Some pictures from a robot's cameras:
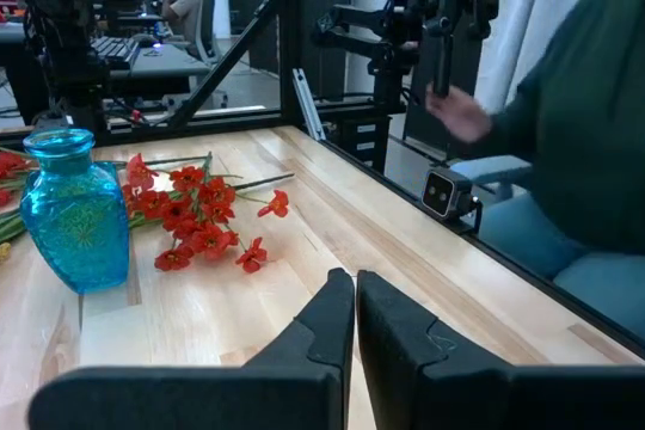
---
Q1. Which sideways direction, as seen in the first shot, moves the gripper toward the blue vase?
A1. Left

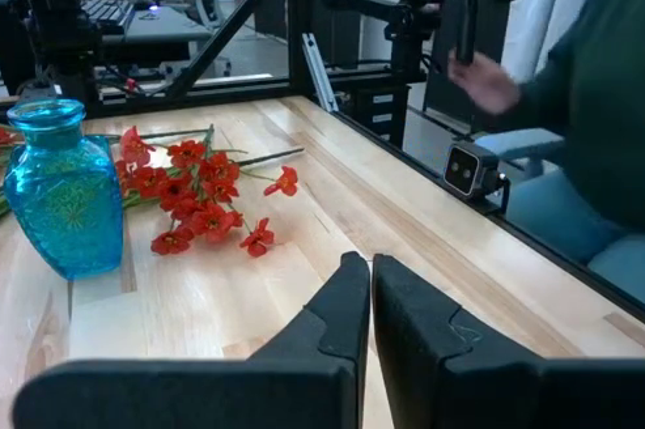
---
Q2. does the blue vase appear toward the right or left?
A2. Left

